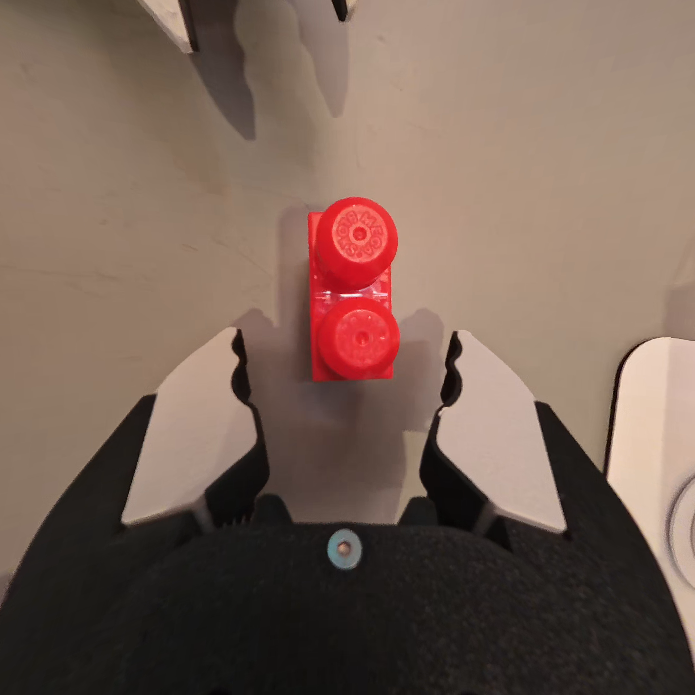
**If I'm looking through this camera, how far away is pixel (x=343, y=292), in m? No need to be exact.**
0.11 m

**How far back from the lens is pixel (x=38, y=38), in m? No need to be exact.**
0.15 m

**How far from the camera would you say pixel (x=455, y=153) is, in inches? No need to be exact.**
7 in

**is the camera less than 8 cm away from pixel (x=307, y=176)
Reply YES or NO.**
NO

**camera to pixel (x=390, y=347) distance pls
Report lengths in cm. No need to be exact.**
9 cm

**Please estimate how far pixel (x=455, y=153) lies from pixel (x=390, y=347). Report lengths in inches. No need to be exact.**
6 in

